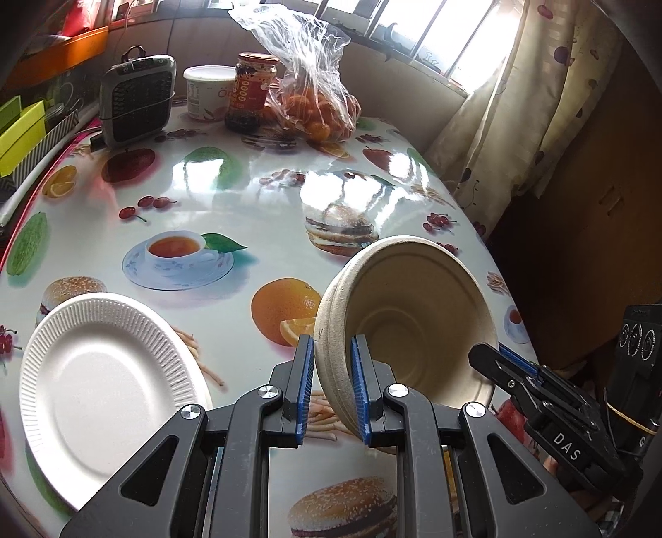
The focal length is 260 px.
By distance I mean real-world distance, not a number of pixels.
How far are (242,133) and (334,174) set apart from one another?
0.562 feet

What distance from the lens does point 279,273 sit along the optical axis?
0.765 ft

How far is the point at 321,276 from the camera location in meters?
0.248

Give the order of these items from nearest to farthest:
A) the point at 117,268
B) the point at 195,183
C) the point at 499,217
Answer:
the point at 117,268
the point at 195,183
the point at 499,217

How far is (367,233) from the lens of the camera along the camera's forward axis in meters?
0.308

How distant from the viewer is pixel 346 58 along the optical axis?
0.465 meters

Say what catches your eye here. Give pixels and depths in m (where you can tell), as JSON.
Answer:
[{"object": "bag", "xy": [306, 62], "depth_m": 0.327}, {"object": "tablecloth", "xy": [248, 198], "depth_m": 0.272}, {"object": "white plate", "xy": [103, 385]}]

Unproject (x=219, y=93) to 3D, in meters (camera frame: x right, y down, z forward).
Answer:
(-0.180, -0.302, 0.306)

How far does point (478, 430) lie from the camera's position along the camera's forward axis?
5.4 cm

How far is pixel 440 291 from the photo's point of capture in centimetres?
16.9

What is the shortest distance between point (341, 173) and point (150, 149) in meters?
0.296

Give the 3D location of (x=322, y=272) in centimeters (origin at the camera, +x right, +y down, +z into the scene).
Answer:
(-0.6, -0.5, 25.1)

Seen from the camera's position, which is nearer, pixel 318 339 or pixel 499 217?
pixel 318 339

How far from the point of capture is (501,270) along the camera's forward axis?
883 millimetres

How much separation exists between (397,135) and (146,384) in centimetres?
66.1

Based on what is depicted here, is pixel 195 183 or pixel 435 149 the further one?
pixel 435 149

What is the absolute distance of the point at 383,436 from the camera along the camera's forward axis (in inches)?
2.52

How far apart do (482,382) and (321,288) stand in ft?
0.532
